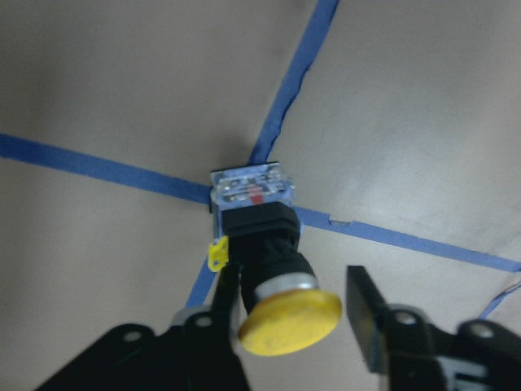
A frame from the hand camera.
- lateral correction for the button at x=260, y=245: Left
